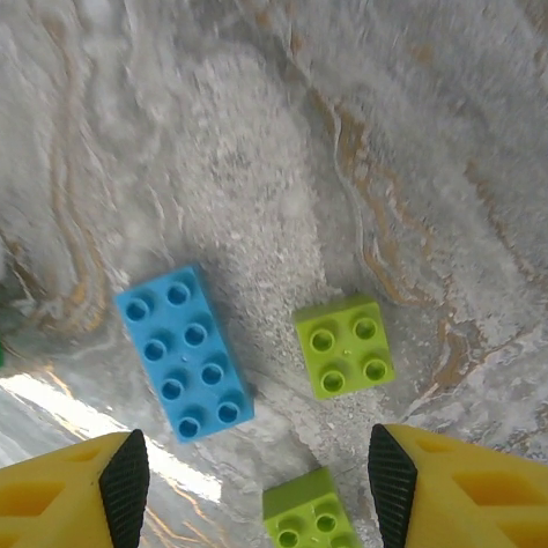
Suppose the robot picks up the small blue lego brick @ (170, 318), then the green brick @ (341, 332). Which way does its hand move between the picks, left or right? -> Right
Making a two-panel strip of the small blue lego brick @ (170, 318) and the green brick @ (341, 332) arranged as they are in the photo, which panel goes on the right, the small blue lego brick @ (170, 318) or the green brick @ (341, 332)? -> The green brick
